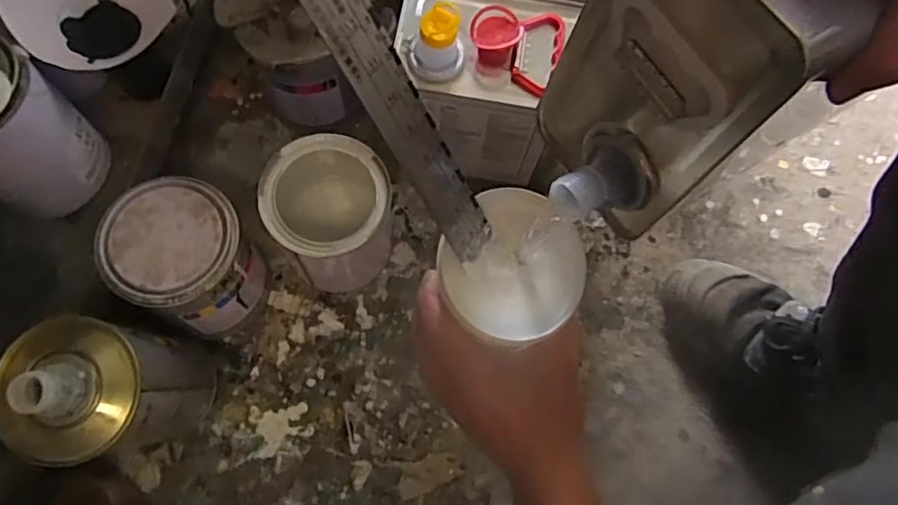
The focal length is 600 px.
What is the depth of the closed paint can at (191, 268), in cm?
53.3
